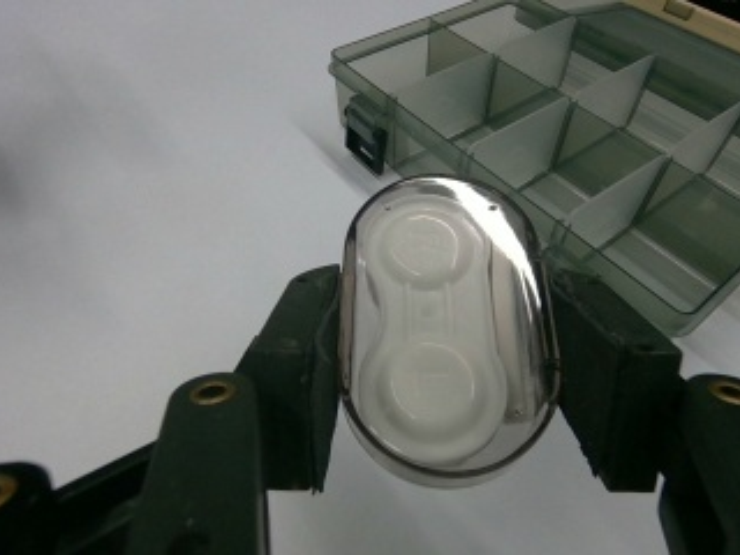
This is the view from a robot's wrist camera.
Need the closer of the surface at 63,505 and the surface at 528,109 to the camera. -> The surface at 63,505.
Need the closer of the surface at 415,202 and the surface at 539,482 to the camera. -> The surface at 415,202.
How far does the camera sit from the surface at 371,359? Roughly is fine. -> 0.08 metres.
